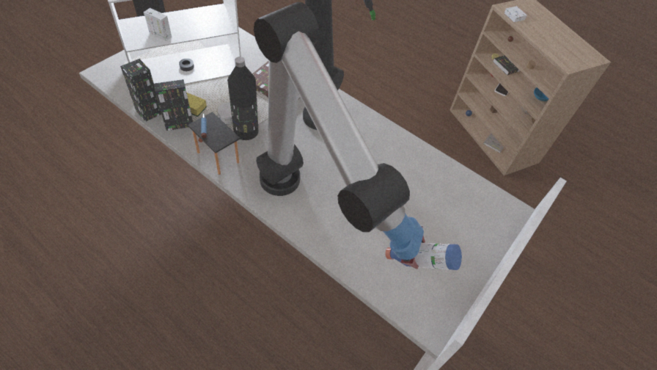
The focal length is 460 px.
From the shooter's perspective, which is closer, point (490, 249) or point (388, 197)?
point (388, 197)

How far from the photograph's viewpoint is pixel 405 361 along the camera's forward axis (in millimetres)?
2082

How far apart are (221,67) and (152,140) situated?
114.5 cm

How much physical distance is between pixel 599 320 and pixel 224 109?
2075mm

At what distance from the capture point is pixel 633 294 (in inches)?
93.85

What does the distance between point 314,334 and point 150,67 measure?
135.5cm

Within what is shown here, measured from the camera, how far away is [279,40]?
3.186ft

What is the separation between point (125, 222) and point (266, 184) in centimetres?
129.5

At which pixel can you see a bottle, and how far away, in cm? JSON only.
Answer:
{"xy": [434, 256], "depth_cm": 103.5}

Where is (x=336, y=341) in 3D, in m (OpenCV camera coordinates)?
(0.039, 0.724, 2.110)

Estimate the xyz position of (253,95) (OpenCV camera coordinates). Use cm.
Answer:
(-24.0, -28.4, 145.6)

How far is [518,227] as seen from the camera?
147.1cm

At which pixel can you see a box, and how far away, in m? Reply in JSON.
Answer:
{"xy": [141, 89], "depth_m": 1.509}

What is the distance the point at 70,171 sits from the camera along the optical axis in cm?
255.4

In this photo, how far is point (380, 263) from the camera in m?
1.354

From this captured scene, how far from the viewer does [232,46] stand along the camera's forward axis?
1828 mm

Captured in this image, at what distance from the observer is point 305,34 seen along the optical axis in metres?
1.004

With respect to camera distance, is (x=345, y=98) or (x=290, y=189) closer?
(x=290, y=189)

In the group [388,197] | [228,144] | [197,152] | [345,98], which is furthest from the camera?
[345,98]
